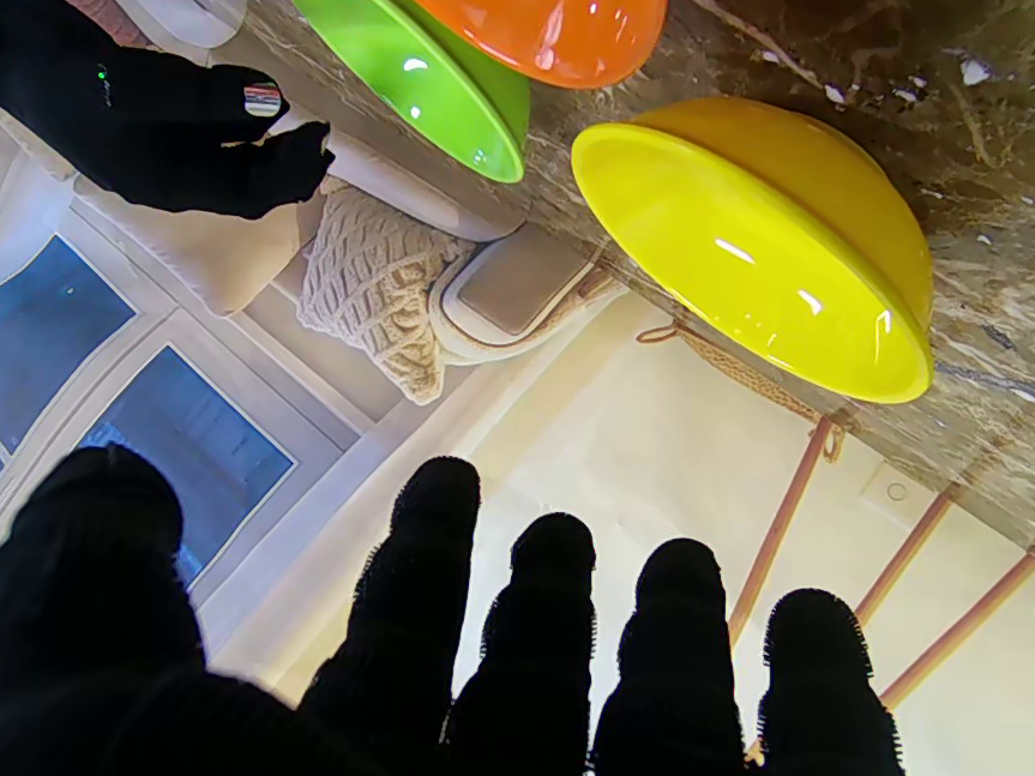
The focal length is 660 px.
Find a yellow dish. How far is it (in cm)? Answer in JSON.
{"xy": [715, 210], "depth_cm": 26.5}
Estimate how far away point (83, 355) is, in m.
0.710
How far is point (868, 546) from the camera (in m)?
0.498
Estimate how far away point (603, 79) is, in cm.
17.6
